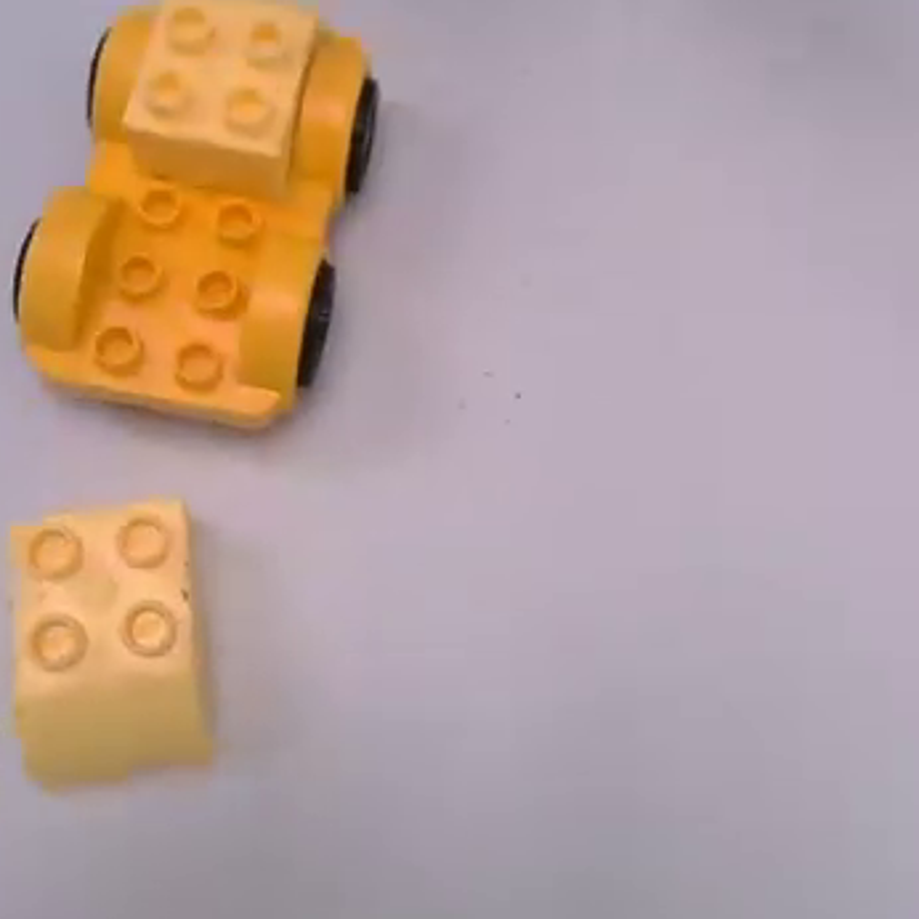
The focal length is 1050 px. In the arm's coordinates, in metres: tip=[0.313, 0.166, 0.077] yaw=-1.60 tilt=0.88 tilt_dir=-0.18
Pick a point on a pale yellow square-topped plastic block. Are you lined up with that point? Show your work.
Pale yellow square-topped plastic block: pixel (110, 691)
Going straight down, the gripper lands at: (375, 748)
Error right in the picture ≈ -0.049 m
Error up in the picture ≈ 0.009 m
Picture right, in the arm's axes = (cos(yaw), sin(yaw)) = (cos(-1.60), sin(-1.60)) = (-0.029, -1.000)
Picture up, in the arm's axes = (-sin(yaw), cos(yaw)) = (1.000, -0.029)
Move = error right × picture right + error up × picture up = -0.049 × (-0.029, -1.000) + 0.009 × (1.000, -0.029) = (0.010, 0.049) m
Target = tip + move = (0.313, 0.166) + (0.010, 0.049) = (0.323, 0.215) m
Length of the move = √(0.010² + 0.049²) = 0.050 m
Lined up (within 0.02 m)? 0.050 ≥ 0.02, so no
